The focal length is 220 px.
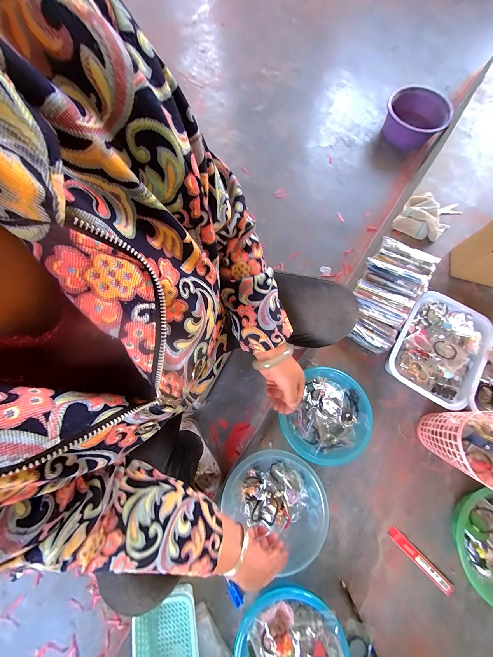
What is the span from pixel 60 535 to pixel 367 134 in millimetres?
1662

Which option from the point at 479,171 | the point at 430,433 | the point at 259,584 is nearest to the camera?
the point at 259,584

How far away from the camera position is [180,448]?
1.930 feet

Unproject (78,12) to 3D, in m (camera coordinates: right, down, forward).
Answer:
(-0.087, -0.164, 0.114)

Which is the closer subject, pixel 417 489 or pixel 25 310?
pixel 25 310

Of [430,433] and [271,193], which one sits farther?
[271,193]

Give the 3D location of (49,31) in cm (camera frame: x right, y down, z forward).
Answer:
(-9.9, -14.9, 11.0)

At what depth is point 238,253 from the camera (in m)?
0.333

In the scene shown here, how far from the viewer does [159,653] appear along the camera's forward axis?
1.600ft

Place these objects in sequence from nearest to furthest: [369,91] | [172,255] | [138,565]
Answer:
[172,255] → [138,565] → [369,91]

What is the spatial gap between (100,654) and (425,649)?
0.880m

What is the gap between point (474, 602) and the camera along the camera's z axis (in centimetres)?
53.5

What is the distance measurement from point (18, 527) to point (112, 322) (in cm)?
20.9

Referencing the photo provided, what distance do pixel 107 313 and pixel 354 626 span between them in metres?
0.851

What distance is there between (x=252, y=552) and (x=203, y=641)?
39.8 centimetres

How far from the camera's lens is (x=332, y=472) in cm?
57.6

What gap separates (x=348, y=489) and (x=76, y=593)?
0.884 meters

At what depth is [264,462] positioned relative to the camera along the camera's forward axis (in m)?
0.577

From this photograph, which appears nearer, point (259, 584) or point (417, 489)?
point (259, 584)

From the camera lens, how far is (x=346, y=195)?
1.003 m

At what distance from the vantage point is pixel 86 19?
4.56 inches

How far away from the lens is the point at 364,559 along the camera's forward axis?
532 mm

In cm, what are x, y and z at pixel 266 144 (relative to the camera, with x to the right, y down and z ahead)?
(10.3, -97.1, 115.1)
